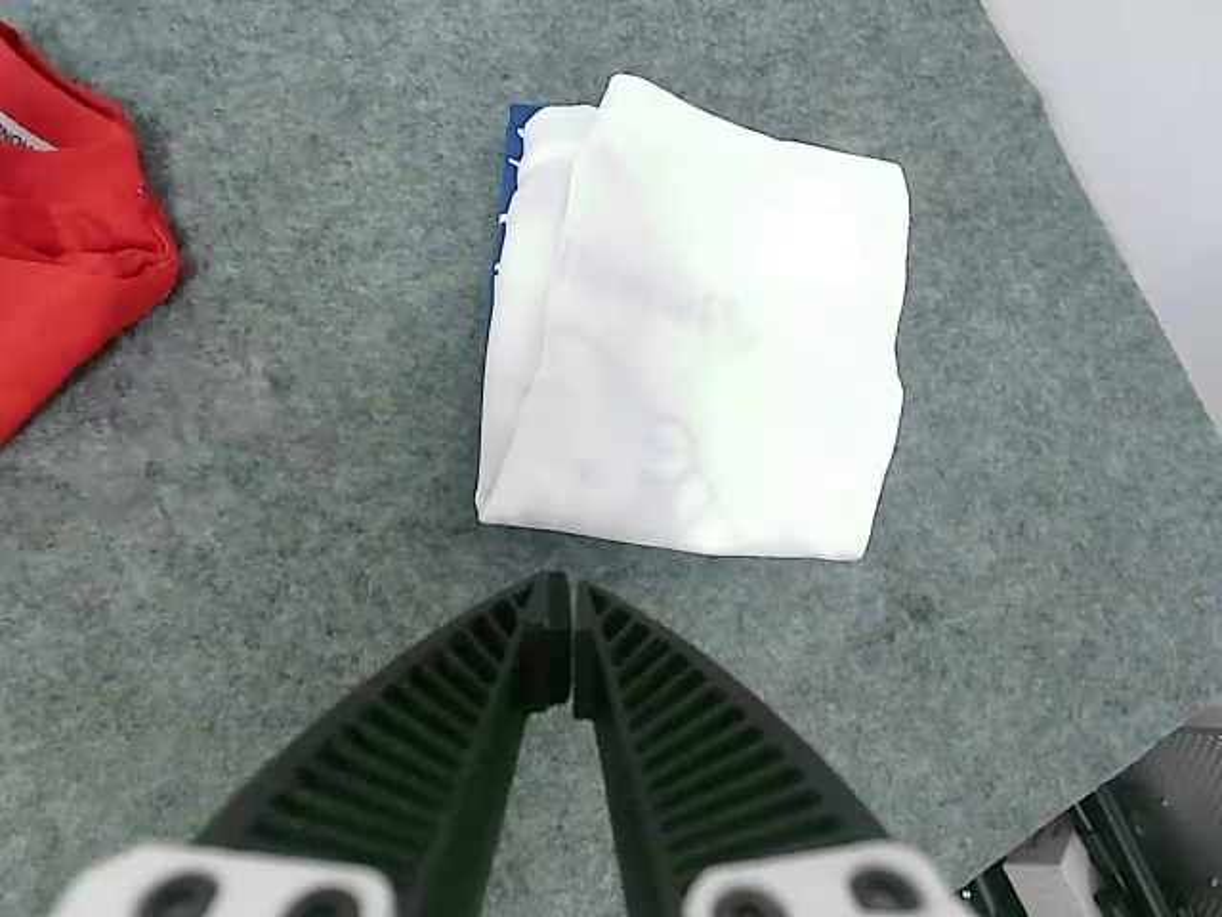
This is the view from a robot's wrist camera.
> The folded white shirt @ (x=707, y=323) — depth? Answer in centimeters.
Approximately 30.4 cm.
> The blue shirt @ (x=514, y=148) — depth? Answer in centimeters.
Approximately 34.4 cm.
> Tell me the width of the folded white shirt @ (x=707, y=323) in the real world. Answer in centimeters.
Approximately 15.0 cm.
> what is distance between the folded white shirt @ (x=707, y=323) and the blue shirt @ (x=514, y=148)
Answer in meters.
Approximately 0.113 m.
